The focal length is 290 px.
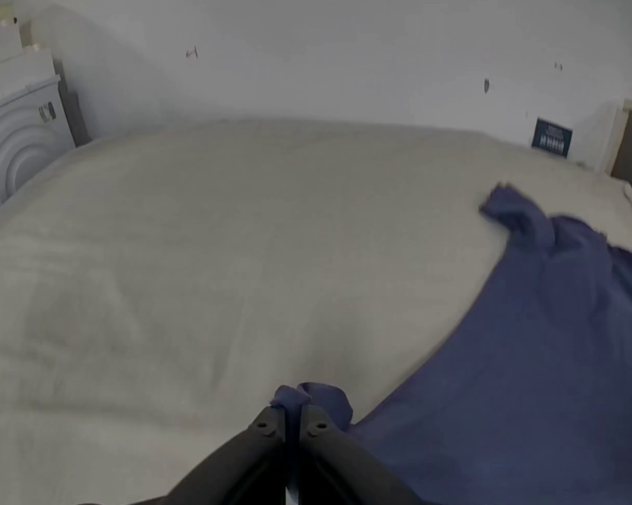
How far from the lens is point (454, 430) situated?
0.17 meters

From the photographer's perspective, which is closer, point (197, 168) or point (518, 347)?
point (518, 347)

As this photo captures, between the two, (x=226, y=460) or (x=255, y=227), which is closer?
(x=226, y=460)

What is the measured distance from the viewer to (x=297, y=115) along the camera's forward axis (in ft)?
3.05

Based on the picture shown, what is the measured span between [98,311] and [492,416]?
384 mm

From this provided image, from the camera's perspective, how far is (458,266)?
314mm

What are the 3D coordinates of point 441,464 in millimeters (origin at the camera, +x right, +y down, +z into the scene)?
(89, 139, 152)

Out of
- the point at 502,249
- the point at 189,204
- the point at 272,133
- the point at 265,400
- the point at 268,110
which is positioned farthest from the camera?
the point at 268,110

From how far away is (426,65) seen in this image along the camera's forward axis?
2.515 ft

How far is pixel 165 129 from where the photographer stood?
0.84 m

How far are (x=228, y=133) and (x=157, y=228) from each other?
1.533ft

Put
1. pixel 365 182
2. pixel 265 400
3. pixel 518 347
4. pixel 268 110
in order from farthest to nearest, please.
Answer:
pixel 268 110, pixel 365 182, pixel 518 347, pixel 265 400

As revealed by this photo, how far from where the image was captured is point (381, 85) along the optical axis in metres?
0.83

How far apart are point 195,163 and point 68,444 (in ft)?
1.76

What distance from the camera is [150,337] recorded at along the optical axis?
233 mm

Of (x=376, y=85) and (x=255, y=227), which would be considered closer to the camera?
(x=255, y=227)

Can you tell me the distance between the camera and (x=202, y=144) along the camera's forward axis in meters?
0.66

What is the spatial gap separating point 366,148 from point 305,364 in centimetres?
52.3

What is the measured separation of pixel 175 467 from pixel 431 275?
0.970ft

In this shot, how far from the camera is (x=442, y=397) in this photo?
0.19 metres

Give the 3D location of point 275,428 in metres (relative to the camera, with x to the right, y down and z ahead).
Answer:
(-0.012, 0.056, 0.081)

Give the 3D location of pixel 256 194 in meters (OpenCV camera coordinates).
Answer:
(-0.090, -0.089, 0.435)

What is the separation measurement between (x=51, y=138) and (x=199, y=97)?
63.1cm
